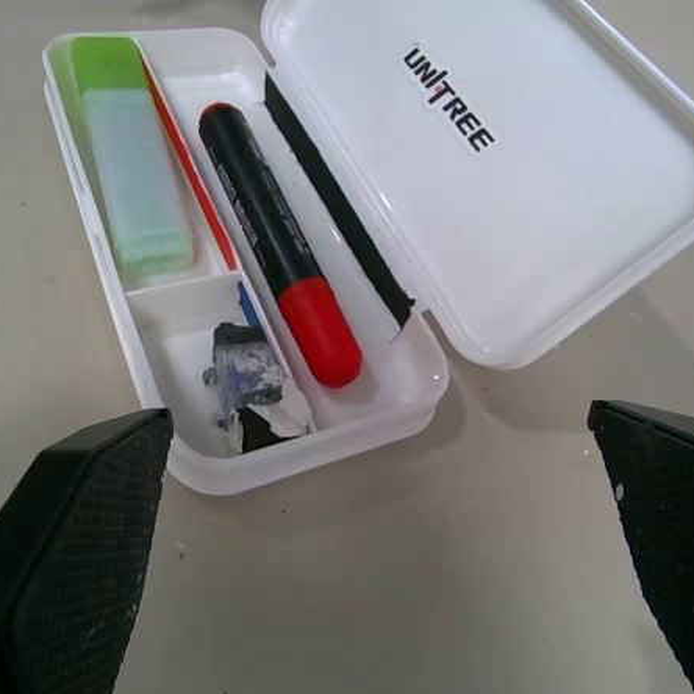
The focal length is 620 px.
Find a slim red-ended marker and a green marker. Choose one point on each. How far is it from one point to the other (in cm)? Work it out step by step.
Slim red-ended marker: pixel (302, 293), depth ≈ 20.1 cm
Green marker: pixel (149, 225), depth ≈ 20.9 cm
Difference across the image ≈ 5.8 cm
Depth difference = 20.9 − 20.1 = 0.8 cm
Straight-line distance = √(difference across the image² + depth difference²) = √(5.8² + 0.8²) = 5.9 cm
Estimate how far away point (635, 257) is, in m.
0.16
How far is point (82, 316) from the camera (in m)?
0.20
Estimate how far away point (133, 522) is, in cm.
8.5
